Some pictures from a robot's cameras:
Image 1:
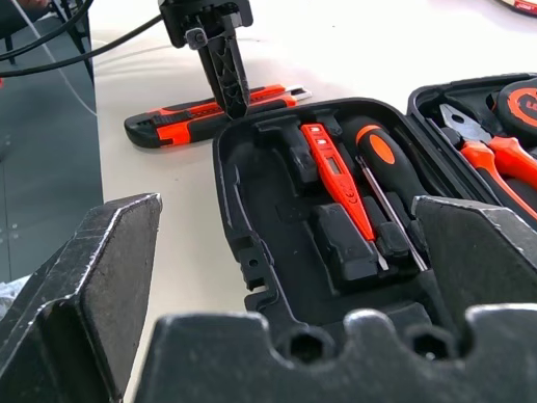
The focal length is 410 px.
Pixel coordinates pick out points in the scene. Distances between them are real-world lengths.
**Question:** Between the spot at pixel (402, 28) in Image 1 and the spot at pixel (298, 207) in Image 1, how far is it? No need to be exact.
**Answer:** 0.25 meters.

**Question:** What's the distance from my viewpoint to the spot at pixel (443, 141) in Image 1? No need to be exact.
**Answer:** 0.27 meters.

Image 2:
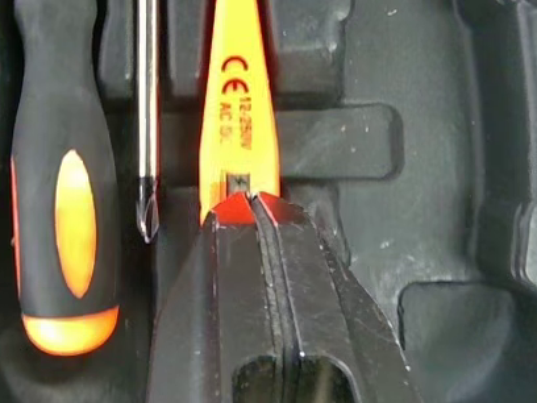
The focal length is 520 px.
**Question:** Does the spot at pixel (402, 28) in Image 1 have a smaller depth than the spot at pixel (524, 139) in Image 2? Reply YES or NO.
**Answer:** NO.

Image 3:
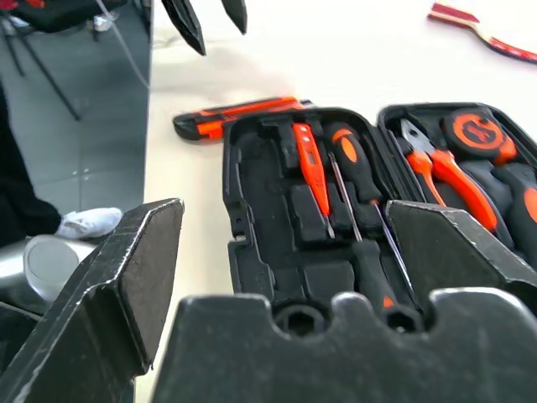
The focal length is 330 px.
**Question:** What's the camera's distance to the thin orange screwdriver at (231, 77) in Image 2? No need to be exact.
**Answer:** 0.11 meters.

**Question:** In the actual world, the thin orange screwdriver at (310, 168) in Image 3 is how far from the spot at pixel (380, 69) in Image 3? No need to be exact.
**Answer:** 0.19 meters.

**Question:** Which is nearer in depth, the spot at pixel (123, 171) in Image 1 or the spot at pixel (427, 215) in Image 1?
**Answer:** The spot at pixel (427, 215) in Image 1.

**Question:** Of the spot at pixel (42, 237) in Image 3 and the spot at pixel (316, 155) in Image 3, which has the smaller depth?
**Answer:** The spot at pixel (316, 155) in Image 3.

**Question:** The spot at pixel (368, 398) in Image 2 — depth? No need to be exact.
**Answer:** 0.06 meters.

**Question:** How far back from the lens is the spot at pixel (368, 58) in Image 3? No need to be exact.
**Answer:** 0.40 meters.

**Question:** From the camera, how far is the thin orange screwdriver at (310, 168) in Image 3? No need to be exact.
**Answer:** 0.28 meters.

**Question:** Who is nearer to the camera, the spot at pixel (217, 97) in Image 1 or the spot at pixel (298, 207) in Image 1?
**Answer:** The spot at pixel (298, 207) in Image 1.

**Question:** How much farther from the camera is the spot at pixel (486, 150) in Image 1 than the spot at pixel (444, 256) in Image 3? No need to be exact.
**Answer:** 0.19 meters.

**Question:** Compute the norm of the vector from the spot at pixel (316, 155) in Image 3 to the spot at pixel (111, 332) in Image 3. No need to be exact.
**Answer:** 0.25 meters.

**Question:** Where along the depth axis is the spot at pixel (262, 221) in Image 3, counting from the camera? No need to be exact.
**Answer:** 0.26 meters.

